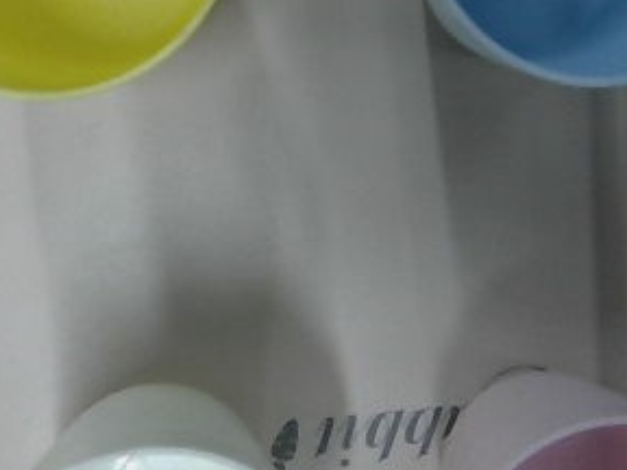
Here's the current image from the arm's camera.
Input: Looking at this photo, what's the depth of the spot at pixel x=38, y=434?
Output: 11.3 in
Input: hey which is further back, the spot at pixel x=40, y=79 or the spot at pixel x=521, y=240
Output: the spot at pixel x=521, y=240
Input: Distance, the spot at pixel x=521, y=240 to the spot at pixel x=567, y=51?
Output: 2.4 in
